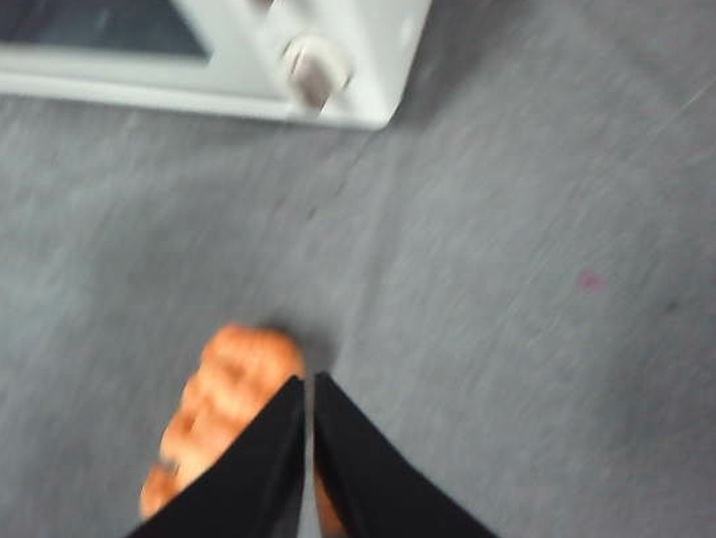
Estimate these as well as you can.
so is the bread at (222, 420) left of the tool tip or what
Yes
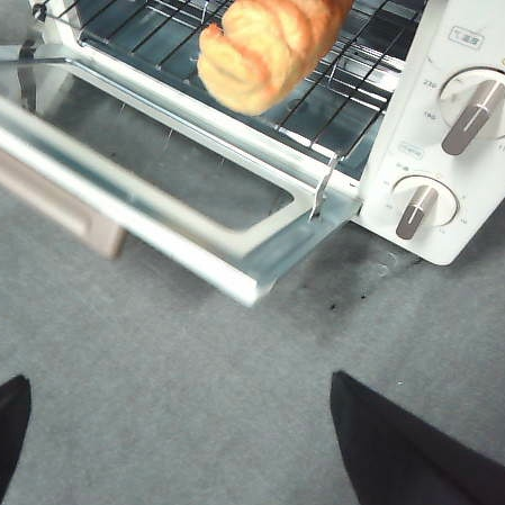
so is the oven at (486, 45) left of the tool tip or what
No
